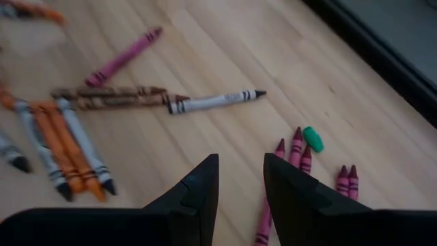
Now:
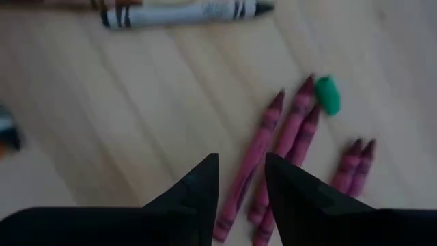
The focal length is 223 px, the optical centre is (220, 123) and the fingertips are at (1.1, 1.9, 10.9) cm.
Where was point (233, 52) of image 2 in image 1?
[247, 120]
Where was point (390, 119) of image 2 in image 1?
[361, 150]
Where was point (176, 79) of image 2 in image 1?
[212, 139]
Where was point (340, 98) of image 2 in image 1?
[322, 140]
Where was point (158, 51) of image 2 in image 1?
[200, 123]
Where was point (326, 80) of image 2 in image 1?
[309, 128]
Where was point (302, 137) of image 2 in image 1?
[304, 168]
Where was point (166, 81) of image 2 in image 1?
[206, 141]
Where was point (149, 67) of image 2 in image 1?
[196, 134]
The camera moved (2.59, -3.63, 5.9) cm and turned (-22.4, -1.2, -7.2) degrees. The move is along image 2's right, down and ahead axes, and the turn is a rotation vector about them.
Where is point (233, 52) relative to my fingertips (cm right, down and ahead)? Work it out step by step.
Match in image 1: (247, 120)
Lens distortion: small
Without the rotation = (247, 120) rotated by (22.4, 1.2, 7.2) degrees = (260, 32)
Shift in x = 260 − 233 = 27 px
Pixels from centre = 260 − 220 = 40 px
Depth = (focal length × move right − pixels from centre × move ahead) ÷ shift = (223 × 2.59 − 40 × 5.9) ÷ 27 = (577.57 − 236) ÷ 27 = 341.57 ÷ 27 = 12.7 cm
Right of the camera = (x − centre x) × depth ÷ focal length = (233 − 220) × 12.7 ÷ 223 = 0.7 cm
Down from the camera = (y − centre y) × depth ÷ focal length = (52 − 123) × 12.7 ÷ 223 = -4.0 cm
From the fingertips = (right, down, depth) − fingertips = (0.7, -4.0, 12.7) − (1.1, 1.9, 10.9) = (-0.4, -5.9, 1.8) cm
Between the fingers? no
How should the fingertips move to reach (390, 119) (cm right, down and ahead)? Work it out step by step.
Match in image 1: (361, 150)
Lens distortion: small
Without the rotation = (361, 150) rotated by (22.4, 1.2, 7.2) degrees = (371, 80)
Shift in y = 80 − 119 = -39 px
Pixels from centre = 80 − 123 = -43 px
Depth = (focal length × move down − pixels from centre × move ahead) ÷ shift = (223 × (-3.63) − (-43) × 5.9) ÷ (-39) = (-809.49 − (-253.7)) ÷ (-39) = -555.79 ÷ (-39) = 14.3 cm
Right of the camera ≈ 11.1 cm
Down from the camera ≈ -0.3 cm
From the fingertips = (right, down, depth) − fingertips = (11.1, -0.3, 14.3) − (1.1, 1.9, 10.9) = (10.0, -2.2, 3.4) cm
Between the fingers? no
